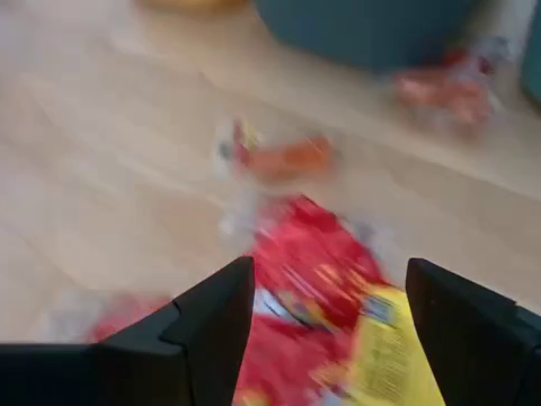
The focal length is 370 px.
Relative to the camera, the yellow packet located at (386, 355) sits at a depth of 119mm.
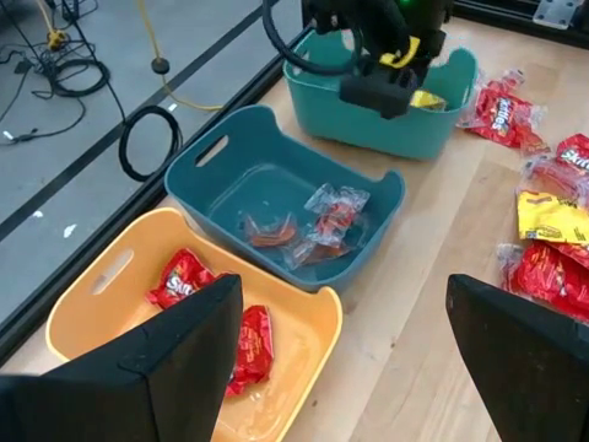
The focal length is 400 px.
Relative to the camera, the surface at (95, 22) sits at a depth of 2409mm.
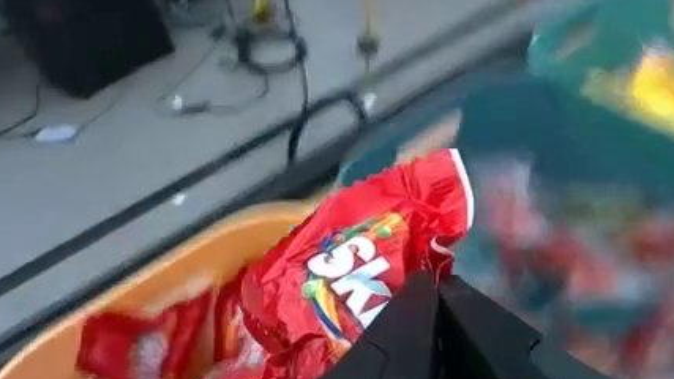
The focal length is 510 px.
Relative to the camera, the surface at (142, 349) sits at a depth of 204mm.
